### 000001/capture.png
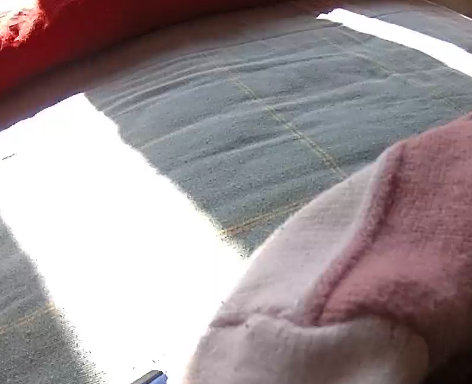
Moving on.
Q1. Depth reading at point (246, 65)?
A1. ~50.2 cm

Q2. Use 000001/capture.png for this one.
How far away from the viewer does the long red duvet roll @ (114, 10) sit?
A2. ~62.4 cm

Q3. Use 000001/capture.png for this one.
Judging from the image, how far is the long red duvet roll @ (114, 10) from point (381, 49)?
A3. ~39.2 cm

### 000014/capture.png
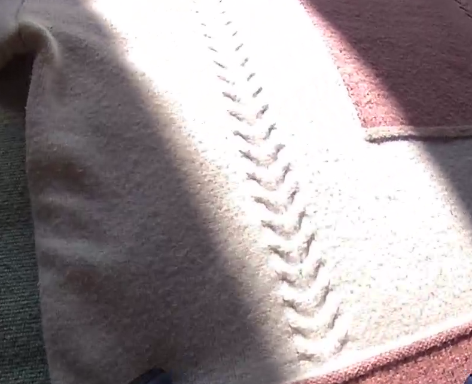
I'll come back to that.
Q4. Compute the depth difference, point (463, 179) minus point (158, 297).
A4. ~5.8 cm

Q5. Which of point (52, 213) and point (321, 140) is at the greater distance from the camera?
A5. Point (321, 140)

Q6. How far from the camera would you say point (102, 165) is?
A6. ~17.4 cm

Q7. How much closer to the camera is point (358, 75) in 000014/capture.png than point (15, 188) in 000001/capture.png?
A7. 16.0 cm

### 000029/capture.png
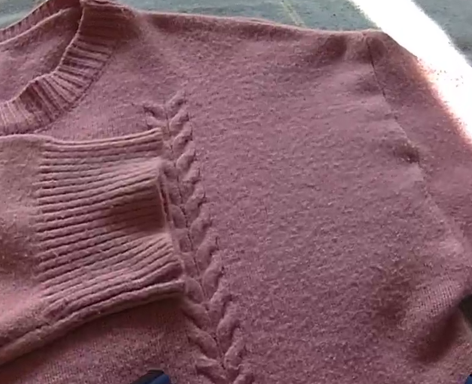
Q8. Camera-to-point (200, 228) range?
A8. ~18.1 cm

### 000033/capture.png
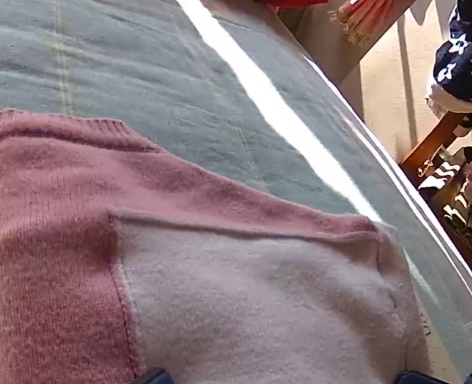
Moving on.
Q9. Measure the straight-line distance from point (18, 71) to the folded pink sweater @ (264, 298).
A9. ~23.4 cm

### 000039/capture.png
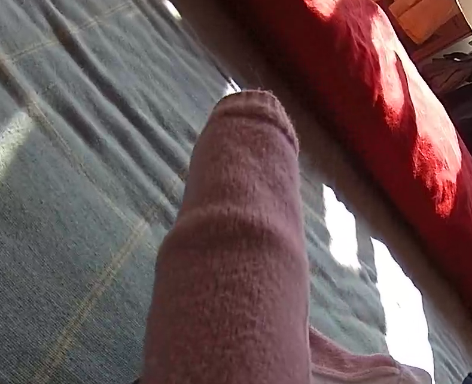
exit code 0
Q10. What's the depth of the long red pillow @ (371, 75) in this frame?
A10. ~66.6 cm

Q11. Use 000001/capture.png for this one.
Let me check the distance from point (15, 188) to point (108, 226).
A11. ~14.9 cm

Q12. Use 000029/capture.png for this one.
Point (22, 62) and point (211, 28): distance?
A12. ~10.6 cm

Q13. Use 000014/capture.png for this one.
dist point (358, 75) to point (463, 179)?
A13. ~7.9 cm

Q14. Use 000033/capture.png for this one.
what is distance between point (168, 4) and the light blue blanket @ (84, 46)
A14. ~22.1 cm

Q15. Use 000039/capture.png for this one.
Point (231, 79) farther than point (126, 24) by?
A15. ~12.0 cm

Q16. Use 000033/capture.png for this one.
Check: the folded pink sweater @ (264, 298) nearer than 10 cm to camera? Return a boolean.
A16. False

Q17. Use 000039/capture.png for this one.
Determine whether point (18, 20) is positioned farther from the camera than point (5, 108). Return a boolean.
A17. True

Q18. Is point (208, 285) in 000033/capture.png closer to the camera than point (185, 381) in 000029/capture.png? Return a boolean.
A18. False

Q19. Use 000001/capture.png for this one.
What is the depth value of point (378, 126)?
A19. ~36.1 cm

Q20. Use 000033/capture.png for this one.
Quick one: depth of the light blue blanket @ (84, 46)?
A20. ~35.4 cm

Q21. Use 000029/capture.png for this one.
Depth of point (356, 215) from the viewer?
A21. ~18.9 cm

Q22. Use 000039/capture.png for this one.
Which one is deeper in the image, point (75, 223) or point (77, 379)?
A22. Point (75, 223)

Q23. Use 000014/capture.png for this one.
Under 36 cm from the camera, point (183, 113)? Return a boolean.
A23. True

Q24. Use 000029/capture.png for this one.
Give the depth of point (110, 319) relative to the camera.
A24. ~15.5 cm

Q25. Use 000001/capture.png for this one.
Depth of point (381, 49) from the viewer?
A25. ~51.2 cm

